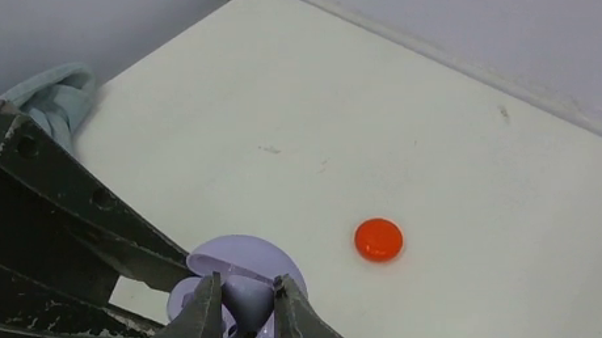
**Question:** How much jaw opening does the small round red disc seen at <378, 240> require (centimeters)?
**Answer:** 5 cm

